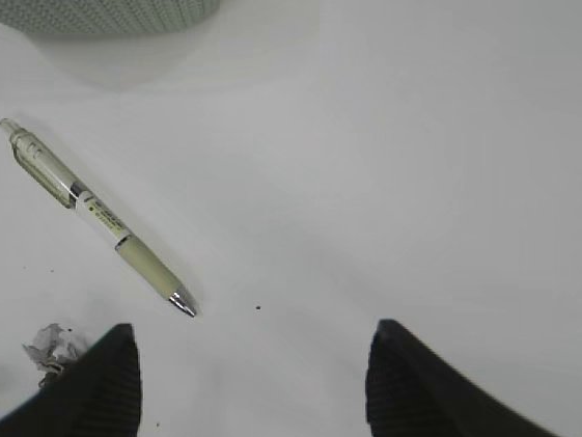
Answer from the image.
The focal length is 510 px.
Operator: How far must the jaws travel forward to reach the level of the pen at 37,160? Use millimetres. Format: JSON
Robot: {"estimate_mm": 165}
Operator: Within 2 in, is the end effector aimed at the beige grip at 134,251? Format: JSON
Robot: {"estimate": false}
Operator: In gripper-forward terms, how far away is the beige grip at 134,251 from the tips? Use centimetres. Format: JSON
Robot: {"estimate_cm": 13.9}
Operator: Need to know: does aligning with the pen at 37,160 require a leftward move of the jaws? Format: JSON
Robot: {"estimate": true}
